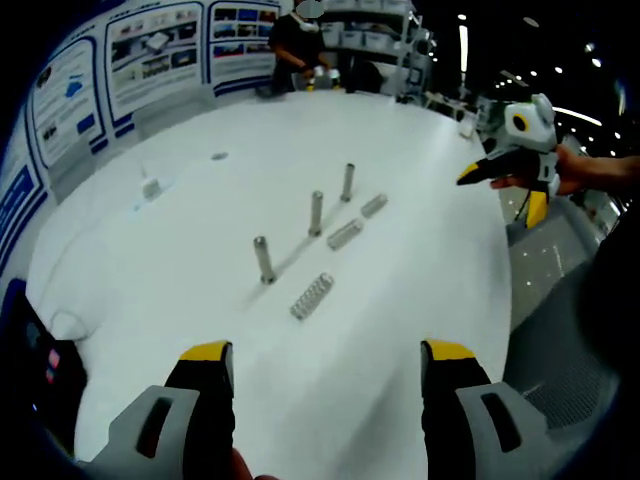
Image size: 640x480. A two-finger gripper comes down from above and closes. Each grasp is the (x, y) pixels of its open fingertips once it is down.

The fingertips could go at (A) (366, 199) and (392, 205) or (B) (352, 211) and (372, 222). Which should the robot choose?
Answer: A

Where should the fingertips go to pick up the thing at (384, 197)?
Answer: [[354, 215], [390, 198]]

